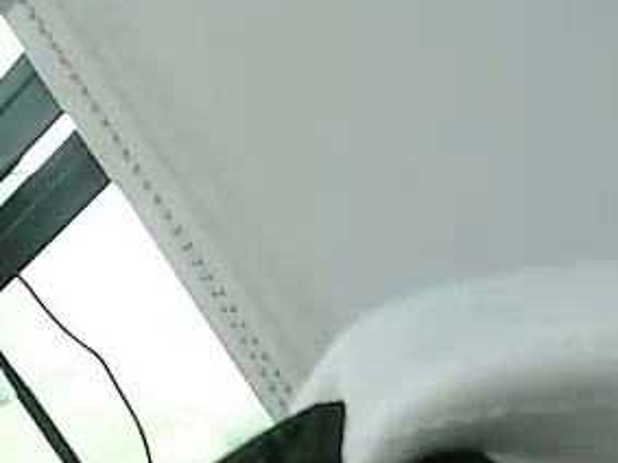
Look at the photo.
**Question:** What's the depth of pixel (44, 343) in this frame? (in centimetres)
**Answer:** approx. 113.3 cm

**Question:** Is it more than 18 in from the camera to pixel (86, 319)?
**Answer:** yep

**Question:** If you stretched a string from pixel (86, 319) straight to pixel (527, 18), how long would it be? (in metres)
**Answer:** approx. 0.737 m

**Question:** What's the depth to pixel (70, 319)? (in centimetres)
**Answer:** approx. 111.3 cm

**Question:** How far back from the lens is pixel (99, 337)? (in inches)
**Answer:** approx. 43.4 in

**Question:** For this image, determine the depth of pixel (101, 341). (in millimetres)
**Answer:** approx. 1102 mm

